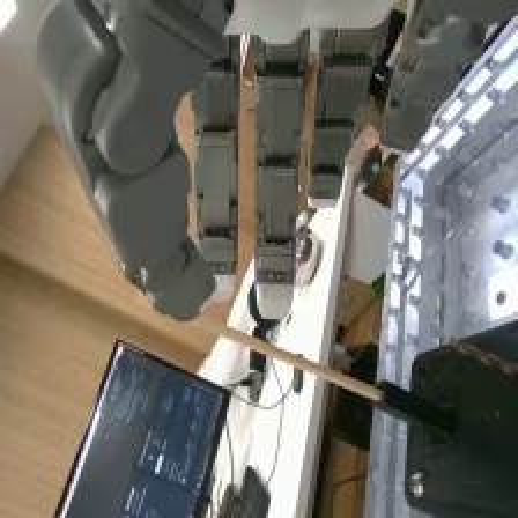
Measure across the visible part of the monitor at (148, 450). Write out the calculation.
Physical span ≈ 32.5 cm
Opposite edges: (88, 429), (212, 473)
Span in pixels = √((212 - 88)² + (473 - 429)²) = 132 px
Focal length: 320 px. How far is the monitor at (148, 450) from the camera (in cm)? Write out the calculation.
Distance = focal length × physical span / span in pixels = 320 × 32.5 / 132 = 78.8 cm
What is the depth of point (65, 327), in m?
2.40
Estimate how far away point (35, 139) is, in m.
2.61
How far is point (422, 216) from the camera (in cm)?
27.6
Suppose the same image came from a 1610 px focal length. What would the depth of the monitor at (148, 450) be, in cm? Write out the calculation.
Distance = focal length × physical span / span in pixels = 1610 × 32.5 / 132 = 396.4 cm
